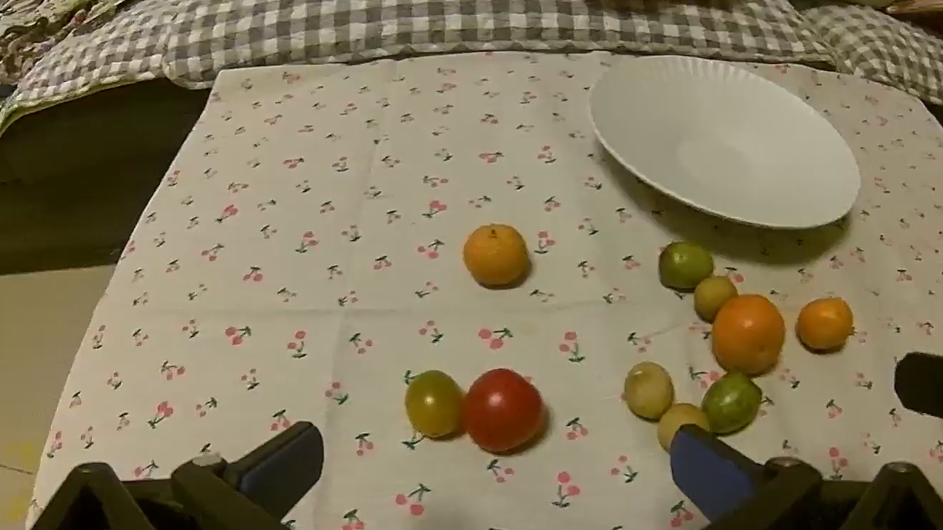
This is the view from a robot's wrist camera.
To set a cup at the far left of the pair in the image, next to which object should it go, the small orange at [749, 329] or the yellow-green tomato at [434, 397]?
A) the yellow-green tomato
B) the small orange
A) the yellow-green tomato
Shifting the red tomato at [502, 404] which way, left or right in the camera view, would widen the horizontal gap between it and the small orange at [749, 329]?
A) left
B) right
A) left
